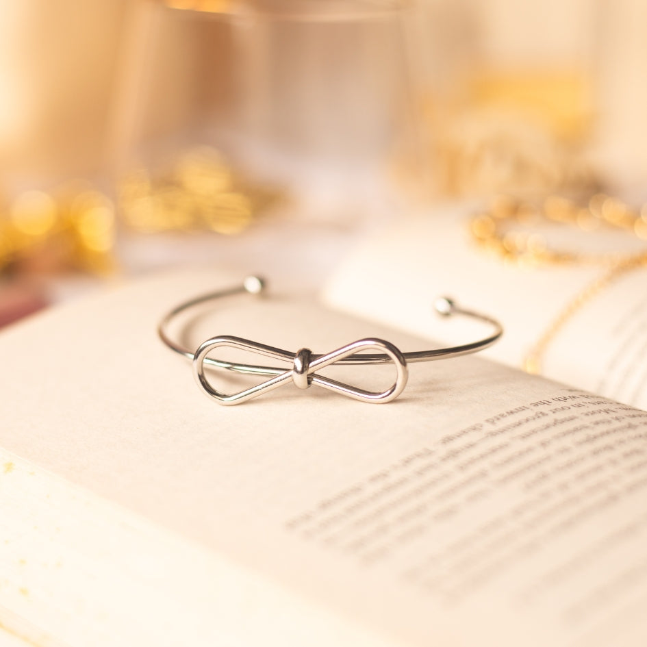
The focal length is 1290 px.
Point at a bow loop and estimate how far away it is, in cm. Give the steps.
Location: (300, 369)
Edges: (193, 367), (407, 371)
Size in the image = √((407 - 193)² + (371 - 367)²) = 214 px
Real size ≈ 3.7 cm
Distance from the camera = focal length · real size / size in the image = 1290 · 3.7 / 214 = 22.3 cm
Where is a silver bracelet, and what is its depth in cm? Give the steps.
Location: (313, 361)
Edges: (160, 336), (494, 341)
Size in the image = √((494 - 160)² + (341 - 336)²) = 334 px
Real size ≈ 5.8 cm
Distance from the camera = focal length · real size / size in the image = 1290 · 5.8 / 334 = 22.4 cm
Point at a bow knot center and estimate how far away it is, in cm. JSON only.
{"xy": [302, 368], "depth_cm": 22.1}
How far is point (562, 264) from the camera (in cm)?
28.9
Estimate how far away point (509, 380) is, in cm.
23.3
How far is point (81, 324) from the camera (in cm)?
25.9
